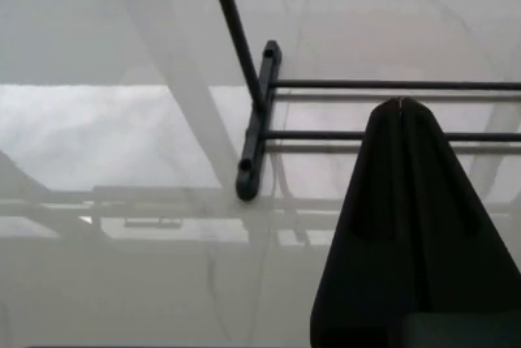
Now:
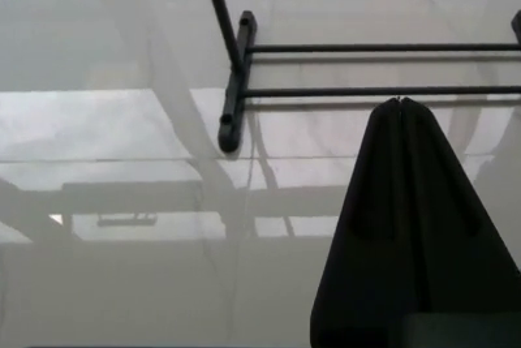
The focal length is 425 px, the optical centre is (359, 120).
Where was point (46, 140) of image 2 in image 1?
[60, 179]
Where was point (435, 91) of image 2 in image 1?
[474, 137]
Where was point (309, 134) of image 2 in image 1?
[333, 182]
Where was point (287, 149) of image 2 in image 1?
[310, 192]
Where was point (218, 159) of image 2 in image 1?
[235, 208]
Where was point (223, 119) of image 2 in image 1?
[241, 164]
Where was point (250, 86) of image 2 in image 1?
[272, 126]
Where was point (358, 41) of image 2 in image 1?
[389, 75]
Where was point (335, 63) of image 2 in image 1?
[363, 100]
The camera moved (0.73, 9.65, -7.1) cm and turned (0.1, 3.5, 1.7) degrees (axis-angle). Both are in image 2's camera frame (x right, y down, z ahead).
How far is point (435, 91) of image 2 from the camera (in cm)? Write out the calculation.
Same point in image 1: (474, 137)
Lens distortion: small
Without the rotation = (474, 137) rotated by (-0.1, -3.5, -1.7) degrees = (447, 135)
Disparity in y = 135 - 91 = 44 px
Pixels from centre = 135 - 120 = 15 px
Depth = (focal length * move down - pixels from centre * move ahead) / disparity = (425 * 9.65 - 15 * (-7.1)) / 44 = (4101.25 - (-106.5)) / 44 = 4207.75 / 44 = 95.6 cm
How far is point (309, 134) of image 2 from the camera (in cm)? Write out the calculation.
Same point in image 1: (333, 182)
Lens distortion: small
Without the rotation = (333, 182) rotated by (-0.1, -3.5, -1.7) degrees = (309, 184)
Disparity in y = 184 - 134 = 50 px
Pixels from centre = 184 - 120 = 64 px
Depth = (focal length * move down - pixels from centre * move ahead) / disparity = (425 * 9.65 - 64 * (-7.1)) / 50 = (4101.25 - (-454.4)) / 50 = 4555.65 / 50 = 91.1 cm
